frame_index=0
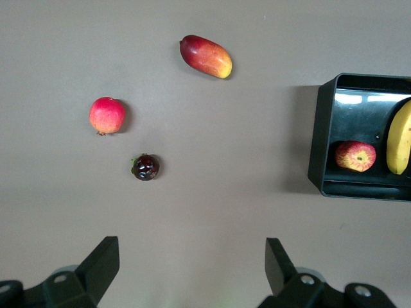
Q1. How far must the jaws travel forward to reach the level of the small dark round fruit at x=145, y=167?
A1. About 395 mm.

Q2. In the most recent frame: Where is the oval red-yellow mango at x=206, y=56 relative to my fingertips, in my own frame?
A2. Right 7 mm, then up 236 mm, then forward 366 mm.

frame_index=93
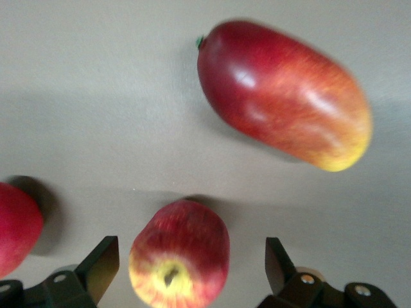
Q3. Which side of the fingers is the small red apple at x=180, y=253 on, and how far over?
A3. Left 6 mm.

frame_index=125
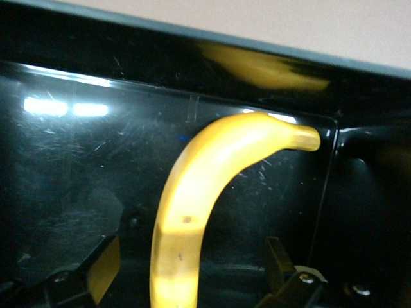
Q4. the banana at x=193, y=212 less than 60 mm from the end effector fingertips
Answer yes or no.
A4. Yes.

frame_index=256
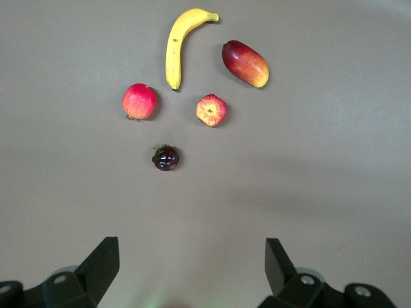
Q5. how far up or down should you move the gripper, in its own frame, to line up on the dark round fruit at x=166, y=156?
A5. Up 26 mm.

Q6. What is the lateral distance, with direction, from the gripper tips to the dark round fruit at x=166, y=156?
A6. Left 85 mm.

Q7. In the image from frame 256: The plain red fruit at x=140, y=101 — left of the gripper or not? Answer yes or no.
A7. Yes.

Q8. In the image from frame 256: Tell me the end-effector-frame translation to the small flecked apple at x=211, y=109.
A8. Right 18 mm, then up 131 mm, then forward 386 mm.

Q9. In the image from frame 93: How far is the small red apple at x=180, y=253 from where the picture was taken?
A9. About 148 mm.

